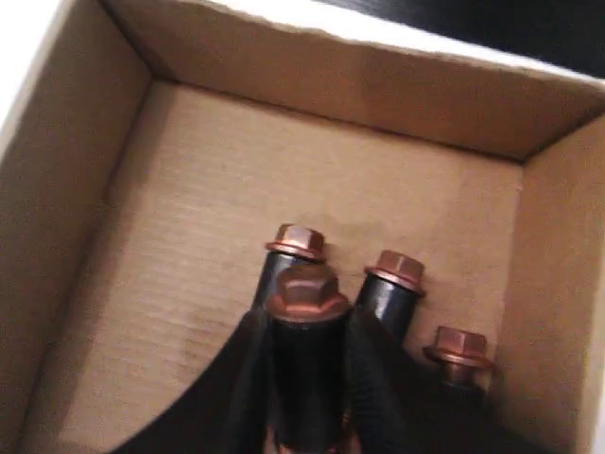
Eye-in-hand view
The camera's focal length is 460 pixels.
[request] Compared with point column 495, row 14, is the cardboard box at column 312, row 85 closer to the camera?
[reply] Yes
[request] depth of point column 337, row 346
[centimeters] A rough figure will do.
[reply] Roughly 11 cm
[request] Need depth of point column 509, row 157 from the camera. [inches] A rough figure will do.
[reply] Roughly 6 in
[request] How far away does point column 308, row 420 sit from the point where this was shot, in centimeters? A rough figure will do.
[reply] Roughly 11 cm
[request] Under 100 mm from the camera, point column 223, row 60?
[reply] No
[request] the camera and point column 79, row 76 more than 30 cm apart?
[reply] No
